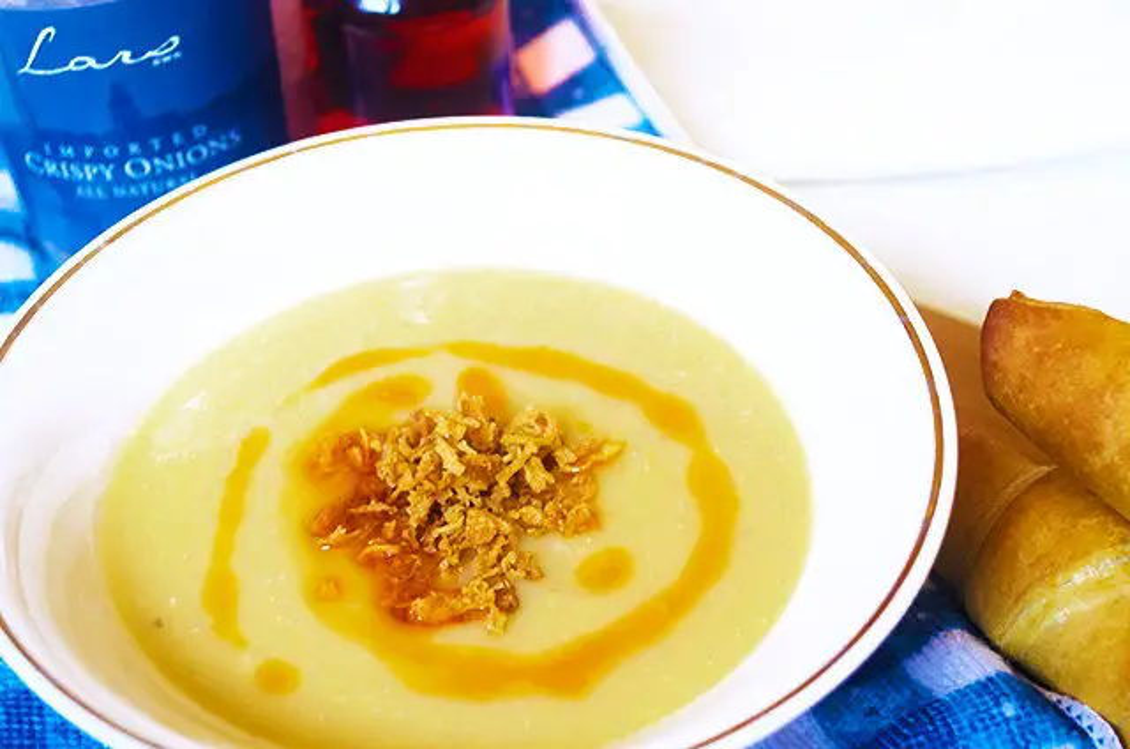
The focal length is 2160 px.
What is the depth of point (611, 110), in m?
0.61
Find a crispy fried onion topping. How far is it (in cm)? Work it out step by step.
Location: (458, 507)
Edge pixels: (320, 543), (620, 451)
Apparent size = √((620 - 320)² + (543 - 451)²) = 314 px
True size ≈ 6.8 cm
Distance from the camera = focal length × true size / apparent size = 2160 × 6.8 / 314 = 46.8 cm
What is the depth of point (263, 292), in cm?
53.2
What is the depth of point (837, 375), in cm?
48.0
